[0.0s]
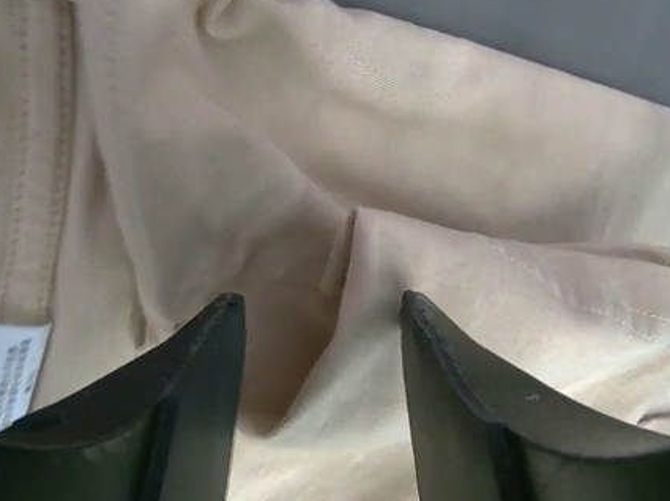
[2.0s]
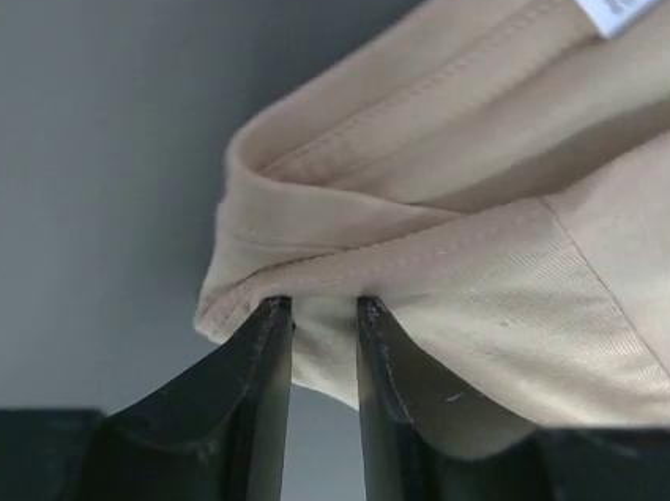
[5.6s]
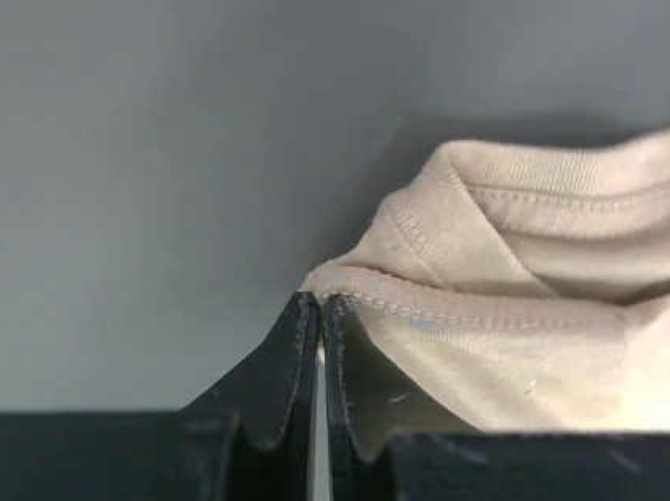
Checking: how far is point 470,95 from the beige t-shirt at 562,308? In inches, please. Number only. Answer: 2.1
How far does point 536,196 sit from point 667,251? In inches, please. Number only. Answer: 1.3
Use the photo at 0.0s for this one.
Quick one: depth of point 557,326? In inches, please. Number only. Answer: 6.6
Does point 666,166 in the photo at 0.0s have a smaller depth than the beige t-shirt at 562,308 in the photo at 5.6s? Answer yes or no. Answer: no
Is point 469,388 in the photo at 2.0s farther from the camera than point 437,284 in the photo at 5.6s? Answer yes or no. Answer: no
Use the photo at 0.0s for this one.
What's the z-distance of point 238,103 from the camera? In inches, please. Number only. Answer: 5.6
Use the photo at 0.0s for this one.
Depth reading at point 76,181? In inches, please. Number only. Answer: 5.4
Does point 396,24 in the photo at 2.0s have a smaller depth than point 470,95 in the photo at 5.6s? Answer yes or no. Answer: yes
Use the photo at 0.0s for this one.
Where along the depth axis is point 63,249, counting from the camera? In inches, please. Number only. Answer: 5.5
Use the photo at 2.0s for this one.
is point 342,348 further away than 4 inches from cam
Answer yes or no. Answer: yes
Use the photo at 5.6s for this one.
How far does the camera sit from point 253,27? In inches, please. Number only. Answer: 5.4
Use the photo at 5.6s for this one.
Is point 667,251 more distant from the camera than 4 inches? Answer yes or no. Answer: yes
